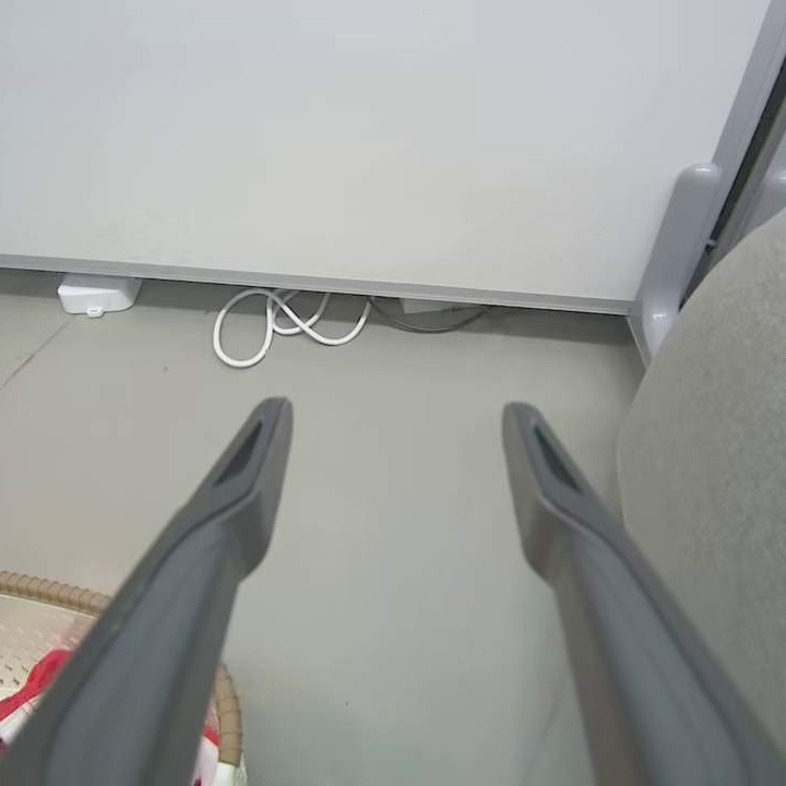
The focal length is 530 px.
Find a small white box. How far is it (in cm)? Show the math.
Position in the image: (97, 292)
Endpoints: (58, 293), (134, 299)
Span in the image = sqrt((134 - 58)^2 + (299 - 293)^2) = 76 px
Real span ≈ 10.0 cm
Depth = focal length * real span / span in the image = 530 * 10.0 / 76 = 69.7 cm
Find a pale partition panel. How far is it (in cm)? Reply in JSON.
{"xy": [273, 131], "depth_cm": 53.7}
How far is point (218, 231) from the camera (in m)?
0.628
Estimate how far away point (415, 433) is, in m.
0.578
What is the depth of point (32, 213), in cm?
64.2
